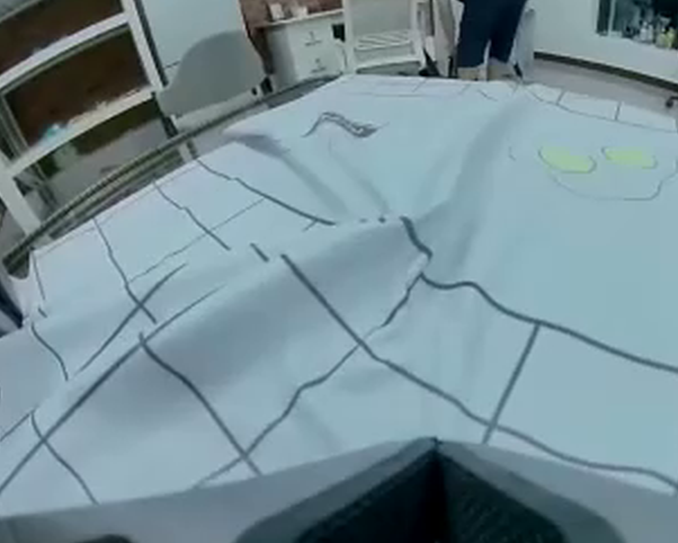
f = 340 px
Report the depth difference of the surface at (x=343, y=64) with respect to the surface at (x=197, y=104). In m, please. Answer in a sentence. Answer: Relative to the camera, the surface at (x=343, y=64) is deeper than the surface at (x=197, y=104) by 0.9 metres.
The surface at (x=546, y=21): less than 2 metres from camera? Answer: nope
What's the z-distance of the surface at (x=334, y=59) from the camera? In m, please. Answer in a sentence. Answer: Seen from the camera, the surface at (x=334, y=59) lies at a depth of 2.2 metres.
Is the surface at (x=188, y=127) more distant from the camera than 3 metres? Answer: nope
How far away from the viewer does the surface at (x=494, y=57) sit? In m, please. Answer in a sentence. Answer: The camera is separated from the surface at (x=494, y=57) by 1.8 metres.
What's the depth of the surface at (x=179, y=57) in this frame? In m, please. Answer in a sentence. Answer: The surface at (x=179, y=57) has a depth from the camera of 1.8 metres.
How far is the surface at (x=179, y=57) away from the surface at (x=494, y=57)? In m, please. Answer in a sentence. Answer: The surface at (x=179, y=57) and the surface at (x=494, y=57) sit about 1.9 metres from each other.
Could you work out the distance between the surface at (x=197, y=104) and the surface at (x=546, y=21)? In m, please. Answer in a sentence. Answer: The surface at (x=197, y=104) and the surface at (x=546, y=21) are 3.8 metres apart.
